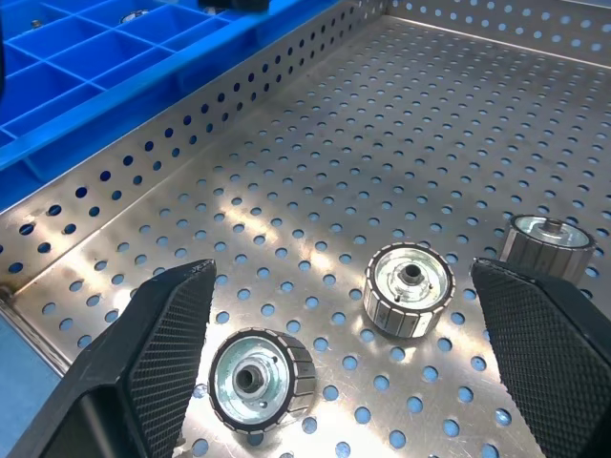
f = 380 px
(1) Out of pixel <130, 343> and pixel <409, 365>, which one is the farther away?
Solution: pixel <409, 365>
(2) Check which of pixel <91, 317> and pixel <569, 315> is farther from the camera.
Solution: pixel <91, 317>
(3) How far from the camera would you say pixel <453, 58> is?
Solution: 36.5 cm
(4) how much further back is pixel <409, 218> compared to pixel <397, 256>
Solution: 5.6 cm
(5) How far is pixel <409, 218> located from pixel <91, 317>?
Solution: 19.1 cm
